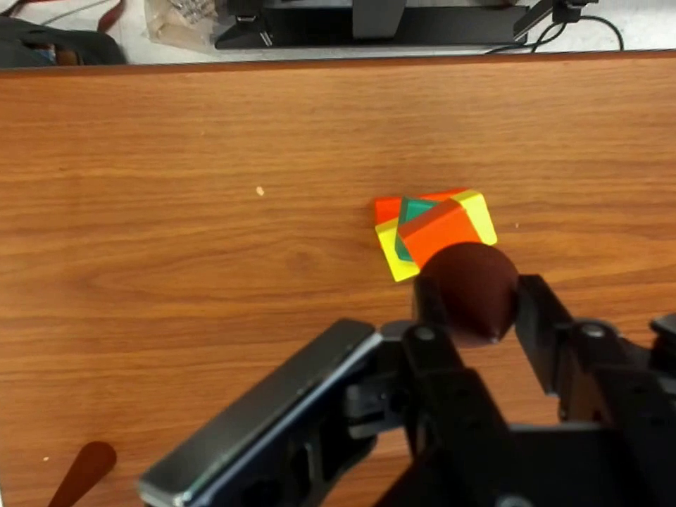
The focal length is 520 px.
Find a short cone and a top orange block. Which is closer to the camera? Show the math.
Short cone: pixel (476, 278), depth ~ 17.0 cm
Top orange block: pixel (439, 232), depth ~ 21.8 cm
Comparison: 17.0 < 21.8
Closer: short cone
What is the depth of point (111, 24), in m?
0.967
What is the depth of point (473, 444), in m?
0.081
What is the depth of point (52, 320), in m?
0.325
